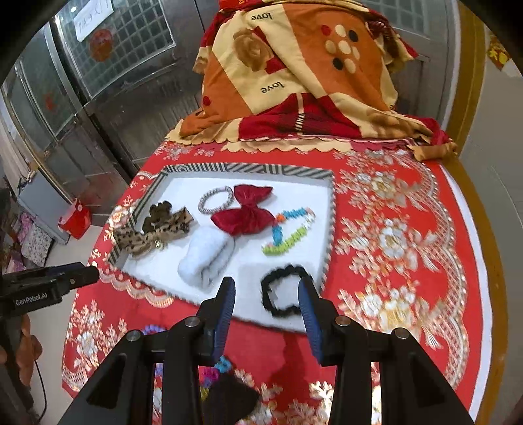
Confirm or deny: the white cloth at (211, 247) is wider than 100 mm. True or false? False
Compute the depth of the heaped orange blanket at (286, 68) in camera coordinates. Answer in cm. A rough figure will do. 38
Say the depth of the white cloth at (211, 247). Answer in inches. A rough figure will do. 10
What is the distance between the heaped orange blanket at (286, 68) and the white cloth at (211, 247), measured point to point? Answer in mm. 460
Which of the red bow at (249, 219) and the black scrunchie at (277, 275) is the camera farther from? red bow
